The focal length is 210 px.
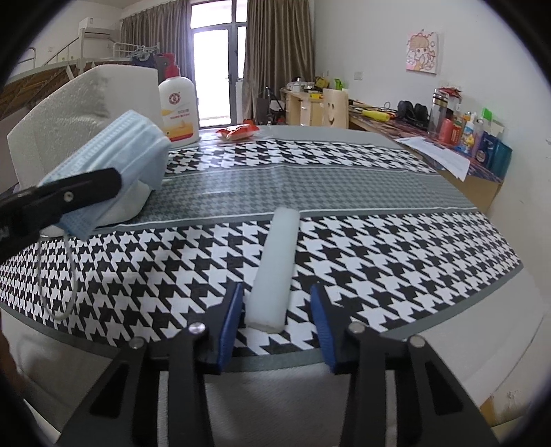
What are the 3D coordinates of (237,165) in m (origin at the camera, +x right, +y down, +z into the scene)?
(-0.054, -0.096, 0.281)

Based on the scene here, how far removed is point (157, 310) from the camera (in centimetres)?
11.6

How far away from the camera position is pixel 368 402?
4.1 centimetres

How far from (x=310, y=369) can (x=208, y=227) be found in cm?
13.9

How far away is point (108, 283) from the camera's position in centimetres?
12.6

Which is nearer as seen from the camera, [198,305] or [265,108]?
[198,305]

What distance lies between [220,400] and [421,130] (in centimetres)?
113.0

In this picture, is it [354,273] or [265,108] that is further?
[265,108]

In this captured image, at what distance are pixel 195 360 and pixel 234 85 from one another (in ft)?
12.686

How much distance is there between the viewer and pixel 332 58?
6.248ft

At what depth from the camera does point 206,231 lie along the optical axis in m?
0.175

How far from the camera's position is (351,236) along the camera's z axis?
0.567ft

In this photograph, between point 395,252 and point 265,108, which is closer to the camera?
point 395,252

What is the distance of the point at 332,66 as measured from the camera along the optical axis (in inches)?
77.48

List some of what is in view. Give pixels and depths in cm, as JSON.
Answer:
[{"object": "white foam stick", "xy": [276, 265], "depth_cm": 13.8}, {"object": "mask", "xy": [117, 155], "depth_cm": 9.2}, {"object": "houndstooth tablecloth", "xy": [396, 248], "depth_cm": 16.3}, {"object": "lotion pump bottle", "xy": [179, 110], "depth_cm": 31.6}, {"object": "red snack packet", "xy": [238, 132], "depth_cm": 35.7}]

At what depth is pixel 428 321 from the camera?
10.9cm

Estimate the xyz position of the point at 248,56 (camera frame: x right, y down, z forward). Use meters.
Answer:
(-0.436, -2.827, 2.432)
